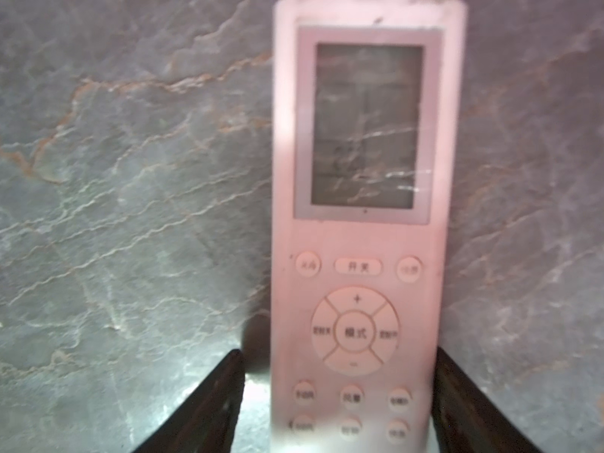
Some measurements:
To face the white remote control head-on, the hand should translate 1.5 cm right and 3.9 cm up.
